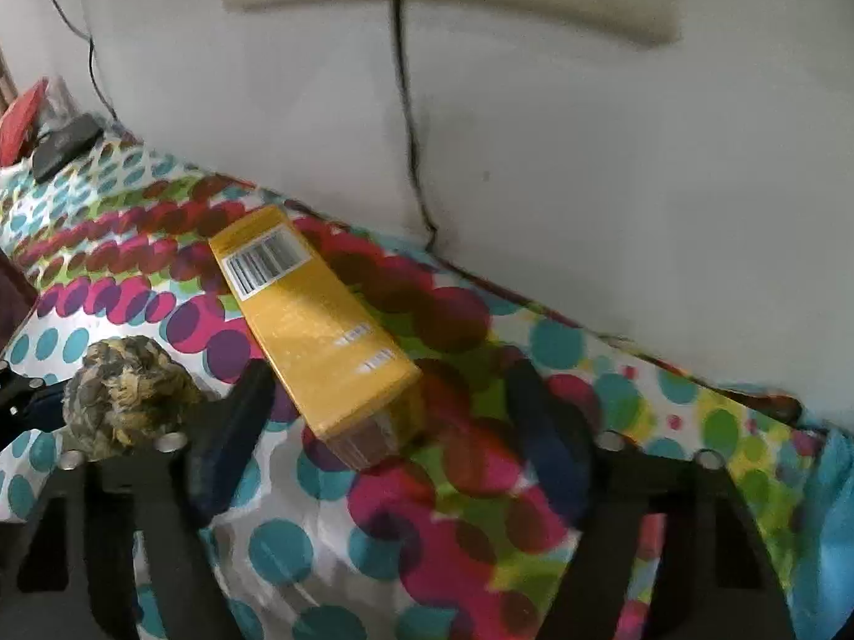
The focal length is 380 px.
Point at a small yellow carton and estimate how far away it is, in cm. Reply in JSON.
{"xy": [343, 370], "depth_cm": 9.2}
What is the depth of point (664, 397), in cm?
11.8
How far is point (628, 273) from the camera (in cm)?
11.9
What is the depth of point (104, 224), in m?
0.236
